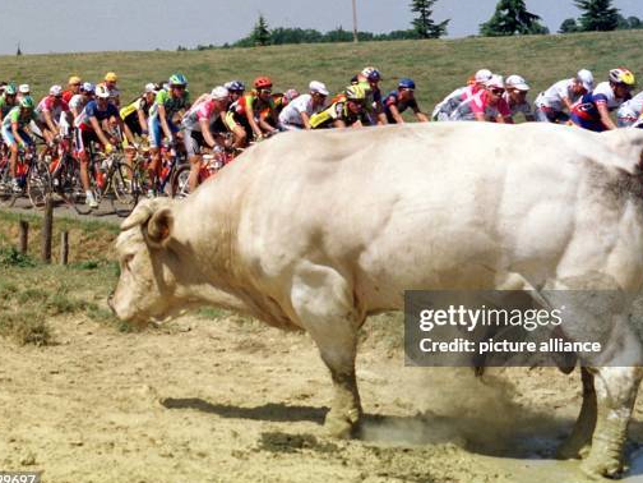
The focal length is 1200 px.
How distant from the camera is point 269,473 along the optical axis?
7.92 m

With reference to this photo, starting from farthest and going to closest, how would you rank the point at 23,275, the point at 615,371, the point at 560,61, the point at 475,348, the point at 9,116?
the point at 560,61 → the point at 9,116 → the point at 23,275 → the point at 475,348 → the point at 615,371

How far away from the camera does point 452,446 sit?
352 inches

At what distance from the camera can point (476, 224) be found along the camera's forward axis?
7912 millimetres

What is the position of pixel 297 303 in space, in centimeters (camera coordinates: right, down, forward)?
(-17, 46, 889)

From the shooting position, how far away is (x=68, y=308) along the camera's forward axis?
13671 millimetres

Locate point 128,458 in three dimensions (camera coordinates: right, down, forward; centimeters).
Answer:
(-131, 146, 815)

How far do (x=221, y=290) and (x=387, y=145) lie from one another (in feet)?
6.91

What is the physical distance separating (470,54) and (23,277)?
1562 inches

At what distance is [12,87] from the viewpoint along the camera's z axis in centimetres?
2426

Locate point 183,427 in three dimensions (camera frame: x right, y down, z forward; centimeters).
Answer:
(-106, 142, 924)

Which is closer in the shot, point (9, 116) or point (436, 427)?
point (436, 427)

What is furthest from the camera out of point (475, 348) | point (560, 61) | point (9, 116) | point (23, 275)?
point (560, 61)

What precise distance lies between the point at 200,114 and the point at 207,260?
9.79 metres

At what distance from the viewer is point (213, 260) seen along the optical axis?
965 cm

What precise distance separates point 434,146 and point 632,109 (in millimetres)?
8252

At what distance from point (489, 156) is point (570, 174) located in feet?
1.83

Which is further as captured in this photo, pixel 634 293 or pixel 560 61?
pixel 560 61

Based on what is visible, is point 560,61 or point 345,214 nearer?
point 345,214

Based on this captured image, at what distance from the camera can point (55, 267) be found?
15999 mm

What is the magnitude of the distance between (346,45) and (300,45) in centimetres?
384

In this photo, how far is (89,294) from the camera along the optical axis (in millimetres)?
14342

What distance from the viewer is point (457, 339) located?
923 cm
